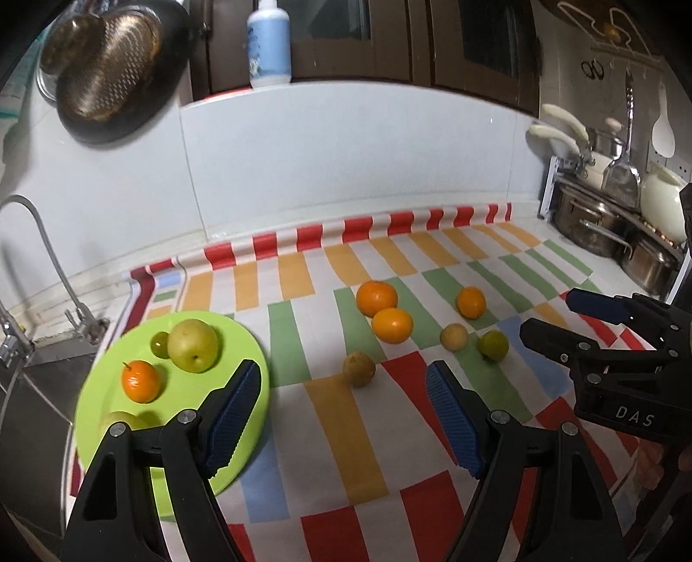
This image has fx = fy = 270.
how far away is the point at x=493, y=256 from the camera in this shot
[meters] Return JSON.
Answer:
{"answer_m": 0.366}
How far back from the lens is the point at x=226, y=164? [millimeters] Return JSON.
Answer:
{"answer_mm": 305}
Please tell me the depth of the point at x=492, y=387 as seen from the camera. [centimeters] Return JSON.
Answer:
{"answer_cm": 19.6}
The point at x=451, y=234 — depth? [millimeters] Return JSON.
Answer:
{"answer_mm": 427}
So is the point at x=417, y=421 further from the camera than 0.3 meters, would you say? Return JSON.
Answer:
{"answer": false}
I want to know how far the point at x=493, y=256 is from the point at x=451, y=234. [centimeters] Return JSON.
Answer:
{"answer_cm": 9.0}
